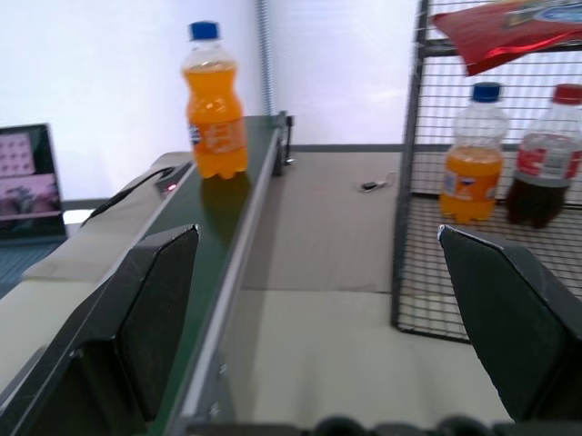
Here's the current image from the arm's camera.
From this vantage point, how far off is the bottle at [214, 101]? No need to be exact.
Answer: Depth: 0.37 metres.
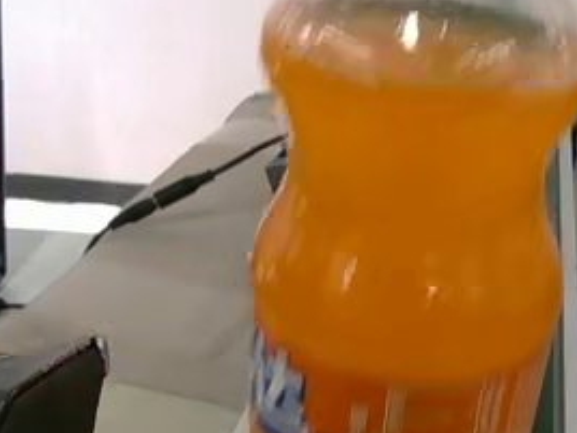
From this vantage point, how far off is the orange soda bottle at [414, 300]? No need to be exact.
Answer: Depth: 0.15 metres.
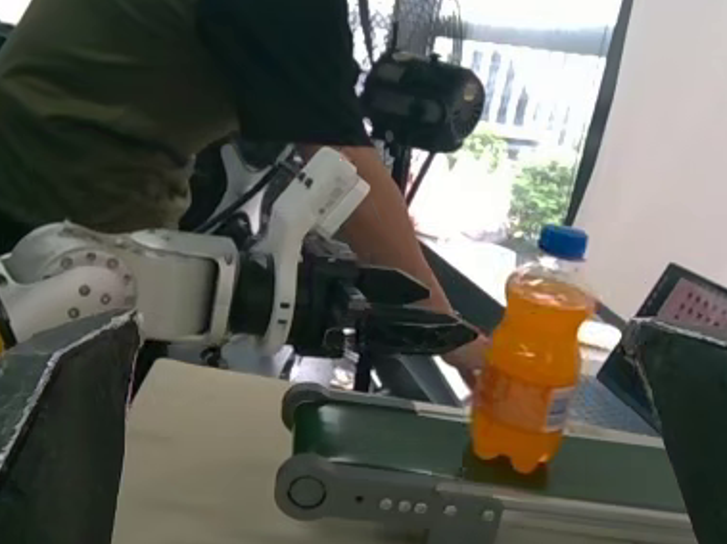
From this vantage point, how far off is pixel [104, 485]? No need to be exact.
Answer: Depth: 0.09 metres.
